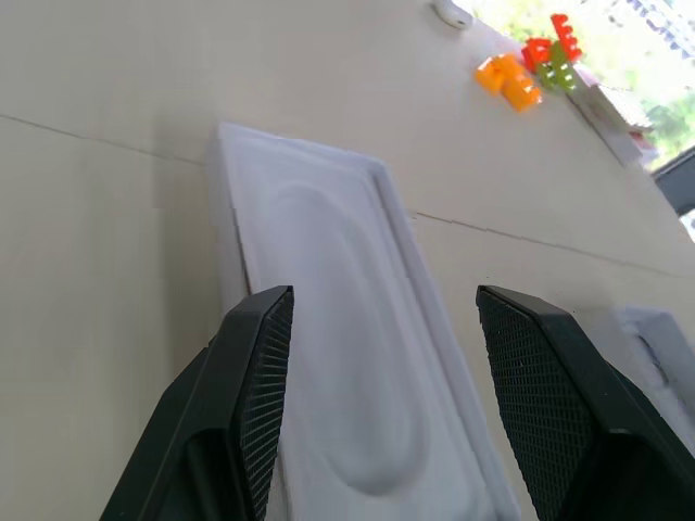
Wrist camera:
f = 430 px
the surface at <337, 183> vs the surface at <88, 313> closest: The surface at <88, 313>
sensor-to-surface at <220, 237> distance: 0.17 m
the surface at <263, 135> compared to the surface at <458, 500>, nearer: The surface at <458, 500>
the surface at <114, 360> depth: 0.14 m
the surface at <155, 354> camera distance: 0.14 m
